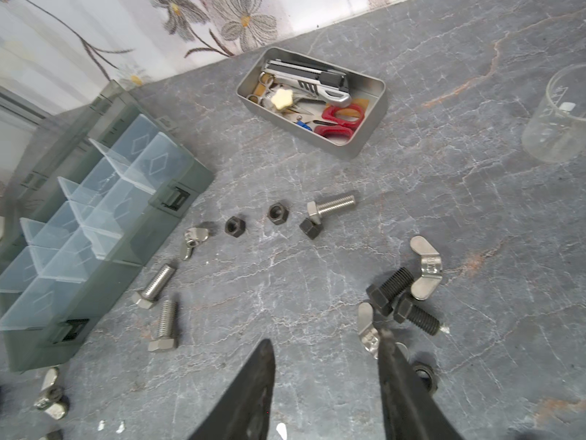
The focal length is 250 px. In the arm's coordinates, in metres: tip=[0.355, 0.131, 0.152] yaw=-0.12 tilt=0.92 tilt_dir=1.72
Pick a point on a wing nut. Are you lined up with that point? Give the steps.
Wing nut: at (363, 316)
Where the gripper would land if lowered straight down: (376, 337)
Offset right in the picture: about -0.008 m
Offset up in the picture: about 0.016 m
Picture right, in the arm's axes = (cos(yaw), sin(yaw)) = (cos(-0.12), sin(-0.12)) = (0.993, -0.120)
Picture up, in the arm's axes = (-sin(yaw), cos(yaw)) = (0.120, 0.993)
Move = offset right * picture right + offset up * picture up = -0.008 * (0.993, -0.120) + 0.016 * (0.120, 0.993) = (-0.006, 0.017) m
Goal = tip + move = (0.355, 0.131) + (-0.006, 0.017) = (0.349, 0.148) m
Length of the move = sqrt((-0.006)^2 + 0.017^2) = 0.018 m
Lined up (within 0.02 m)? 0.018 < 0.02, so yes
